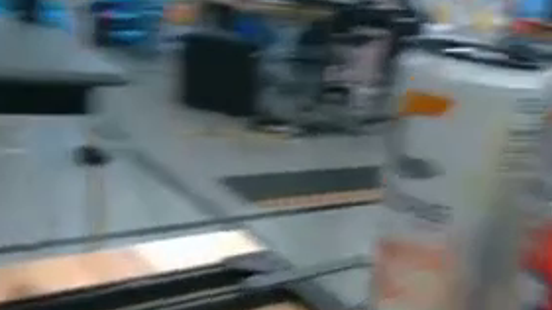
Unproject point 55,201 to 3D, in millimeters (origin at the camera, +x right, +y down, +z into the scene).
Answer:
(-952, 218, 3085)

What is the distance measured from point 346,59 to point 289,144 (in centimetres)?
100.2

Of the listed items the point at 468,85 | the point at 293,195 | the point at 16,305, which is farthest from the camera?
the point at 293,195

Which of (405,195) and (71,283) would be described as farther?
(71,283)

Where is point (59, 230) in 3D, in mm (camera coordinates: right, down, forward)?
(-848, 315, 2775)

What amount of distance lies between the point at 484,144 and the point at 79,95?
32.70 inches

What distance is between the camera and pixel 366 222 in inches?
123.69

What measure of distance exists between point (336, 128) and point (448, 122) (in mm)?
4783

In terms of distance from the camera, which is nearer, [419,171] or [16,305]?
[419,171]

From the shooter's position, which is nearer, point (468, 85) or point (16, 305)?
point (468, 85)

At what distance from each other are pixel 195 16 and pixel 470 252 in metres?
5.265

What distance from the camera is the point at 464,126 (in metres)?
0.219

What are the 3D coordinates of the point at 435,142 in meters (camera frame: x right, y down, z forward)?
(0.057, -0.005, 0.225)

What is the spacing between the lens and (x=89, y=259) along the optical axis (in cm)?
71.0

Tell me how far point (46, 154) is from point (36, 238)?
112.3cm

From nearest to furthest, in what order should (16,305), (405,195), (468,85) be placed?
(468,85) → (405,195) → (16,305)

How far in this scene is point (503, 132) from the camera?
0.218 m

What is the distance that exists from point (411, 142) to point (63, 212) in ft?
9.510

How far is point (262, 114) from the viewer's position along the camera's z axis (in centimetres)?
473.9

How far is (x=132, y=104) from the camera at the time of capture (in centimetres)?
491.4

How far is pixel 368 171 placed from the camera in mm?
3994

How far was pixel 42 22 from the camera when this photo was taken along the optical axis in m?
1.324

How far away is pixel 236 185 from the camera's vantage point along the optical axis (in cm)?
350.8
